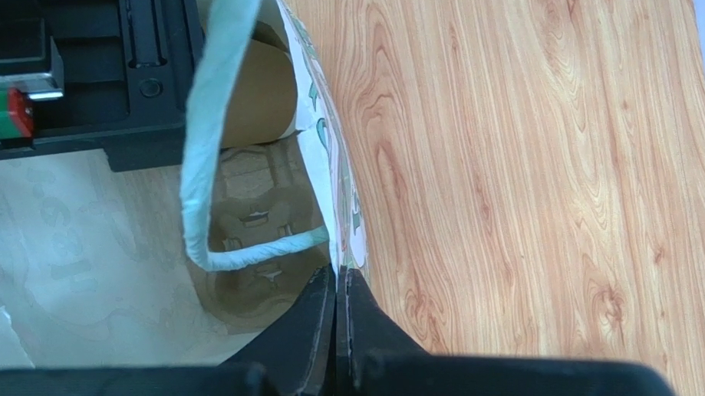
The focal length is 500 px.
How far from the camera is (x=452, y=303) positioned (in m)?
0.435

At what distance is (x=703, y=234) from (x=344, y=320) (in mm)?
530

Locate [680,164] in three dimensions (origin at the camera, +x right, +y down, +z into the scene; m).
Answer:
(0.322, -0.033, 0.496)

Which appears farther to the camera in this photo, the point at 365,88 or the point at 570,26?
the point at 570,26

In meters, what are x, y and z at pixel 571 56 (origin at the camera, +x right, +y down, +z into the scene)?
(0.203, -0.132, 0.473)

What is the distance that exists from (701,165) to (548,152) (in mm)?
171

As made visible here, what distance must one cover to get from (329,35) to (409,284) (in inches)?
8.73

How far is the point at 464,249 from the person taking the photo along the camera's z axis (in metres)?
0.440

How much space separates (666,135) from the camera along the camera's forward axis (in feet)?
1.620

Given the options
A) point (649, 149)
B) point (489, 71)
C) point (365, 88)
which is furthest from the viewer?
point (649, 149)

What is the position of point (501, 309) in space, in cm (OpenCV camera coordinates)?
(13.4, 10.1, 44.6)

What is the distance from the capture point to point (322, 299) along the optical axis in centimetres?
11.5

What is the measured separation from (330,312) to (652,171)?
1.594 ft

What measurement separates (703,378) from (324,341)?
0.558 meters

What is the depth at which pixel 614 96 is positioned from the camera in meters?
0.482

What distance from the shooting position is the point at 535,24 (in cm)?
46.6

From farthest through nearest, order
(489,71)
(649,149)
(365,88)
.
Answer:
(649,149)
(489,71)
(365,88)

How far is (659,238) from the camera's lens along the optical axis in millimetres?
487

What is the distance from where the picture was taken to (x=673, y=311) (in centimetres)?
48.7

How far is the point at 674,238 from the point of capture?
49.1 centimetres

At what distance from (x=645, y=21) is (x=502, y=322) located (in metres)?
0.323

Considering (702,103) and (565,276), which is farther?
(702,103)

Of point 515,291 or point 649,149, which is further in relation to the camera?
point 649,149
